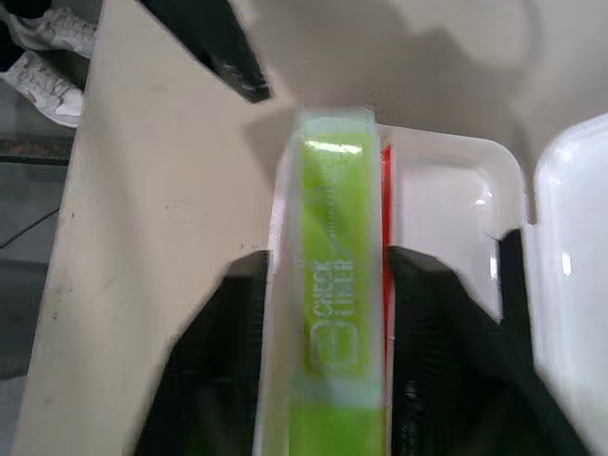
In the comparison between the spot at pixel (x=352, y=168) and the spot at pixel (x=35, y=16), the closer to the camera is the spot at pixel (x=352, y=168).
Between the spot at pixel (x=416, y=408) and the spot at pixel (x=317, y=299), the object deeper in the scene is the spot at pixel (x=317, y=299).
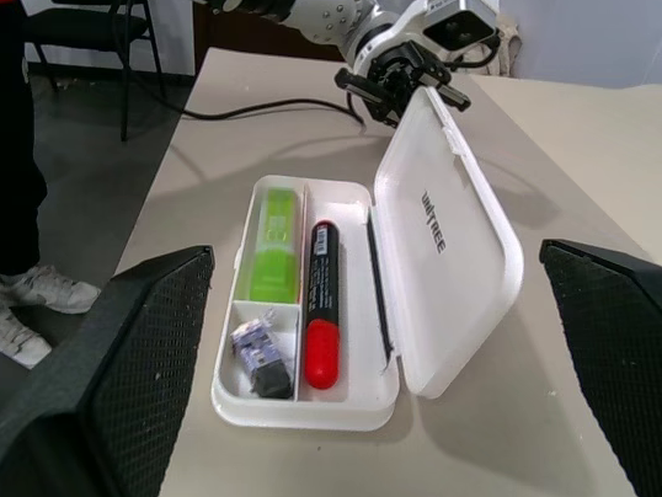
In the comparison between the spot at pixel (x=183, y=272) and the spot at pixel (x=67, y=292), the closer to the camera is the spot at pixel (x=183, y=272).
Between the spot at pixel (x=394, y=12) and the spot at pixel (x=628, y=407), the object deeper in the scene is the spot at pixel (x=394, y=12).
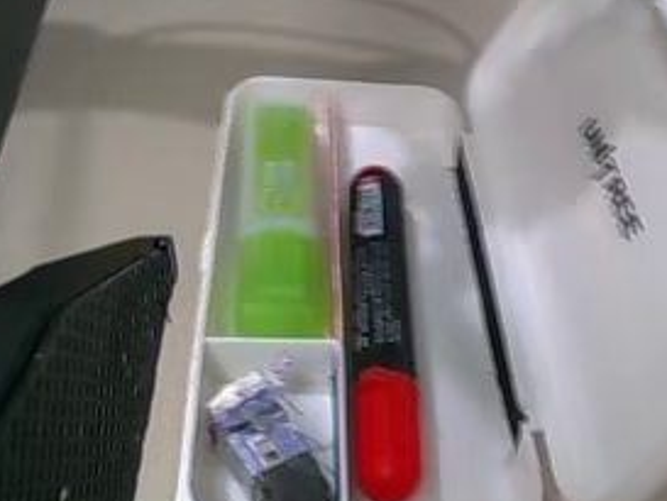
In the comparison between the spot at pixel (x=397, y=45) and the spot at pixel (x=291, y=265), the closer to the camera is the spot at pixel (x=291, y=265).
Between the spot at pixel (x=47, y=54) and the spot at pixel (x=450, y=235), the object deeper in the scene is the spot at pixel (x=47, y=54).
